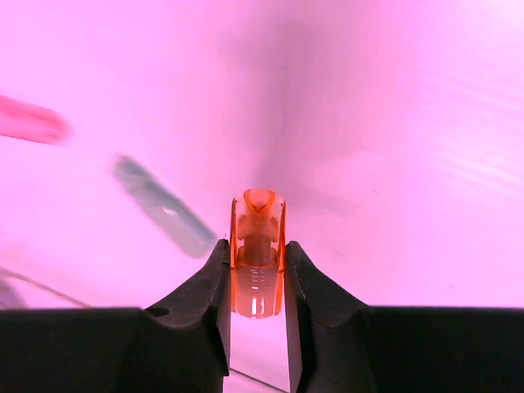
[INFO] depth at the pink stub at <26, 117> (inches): 8.3
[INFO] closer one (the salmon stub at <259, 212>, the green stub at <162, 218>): salmon stub
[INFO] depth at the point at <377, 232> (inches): 7.1
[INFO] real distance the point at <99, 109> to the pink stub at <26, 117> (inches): 2.2
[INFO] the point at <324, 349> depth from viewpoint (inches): 2.2
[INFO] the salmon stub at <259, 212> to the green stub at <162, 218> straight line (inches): 4.5
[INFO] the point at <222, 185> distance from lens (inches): 7.8
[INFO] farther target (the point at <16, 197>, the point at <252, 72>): point at <16, 197>
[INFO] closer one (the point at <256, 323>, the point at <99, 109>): point at <99, 109>
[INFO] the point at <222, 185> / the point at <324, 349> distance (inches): 5.9
